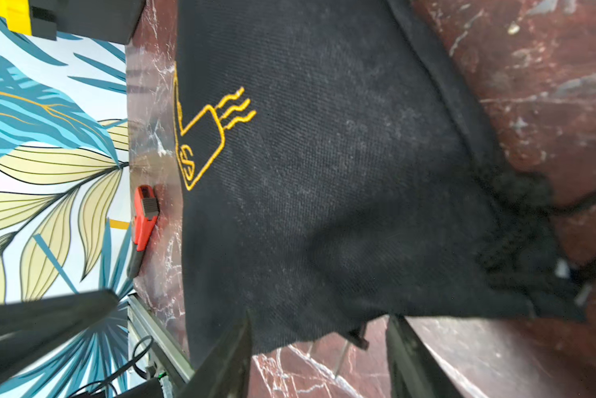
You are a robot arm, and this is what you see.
Input: Tell me how to nudge the arm so it's aiming right at the black drawstring bag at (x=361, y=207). Roughly is fine.
Output: 2 cm to the right; 3 cm up
